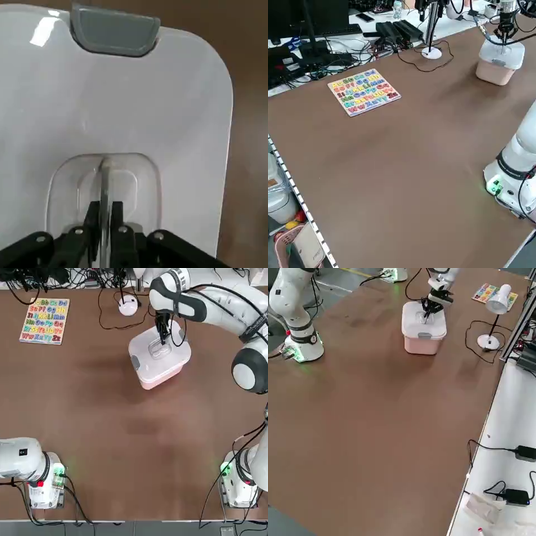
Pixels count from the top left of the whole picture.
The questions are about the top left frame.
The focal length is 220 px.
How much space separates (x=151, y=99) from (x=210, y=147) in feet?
0.24

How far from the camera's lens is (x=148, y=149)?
0.18m

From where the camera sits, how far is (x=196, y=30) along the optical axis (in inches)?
13.49

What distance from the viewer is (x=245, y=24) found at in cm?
37.3

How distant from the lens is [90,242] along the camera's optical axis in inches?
4.48

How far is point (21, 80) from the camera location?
0.455 feet

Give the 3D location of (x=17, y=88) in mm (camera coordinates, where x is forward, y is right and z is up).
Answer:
(138, -78, 30)

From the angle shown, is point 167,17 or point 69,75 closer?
point 69,75

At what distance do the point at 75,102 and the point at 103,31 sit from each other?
0.05m

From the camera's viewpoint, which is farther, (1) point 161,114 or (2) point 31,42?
(1) point 161,114

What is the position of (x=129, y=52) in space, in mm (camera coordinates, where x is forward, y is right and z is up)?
(161, -3, 61)

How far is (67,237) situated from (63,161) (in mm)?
67

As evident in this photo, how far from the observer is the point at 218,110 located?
0.20m

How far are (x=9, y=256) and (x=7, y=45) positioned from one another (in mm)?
121

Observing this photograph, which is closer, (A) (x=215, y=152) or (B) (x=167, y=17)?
(A) (x=215, y=152)

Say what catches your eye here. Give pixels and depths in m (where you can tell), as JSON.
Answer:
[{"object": "thin clear plastic handle", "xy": [104, 184]}, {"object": "grey clip", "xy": [114, 31], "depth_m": 0.153}]

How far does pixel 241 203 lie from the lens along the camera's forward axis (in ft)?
1.43

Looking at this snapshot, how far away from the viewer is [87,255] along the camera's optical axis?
103 mm
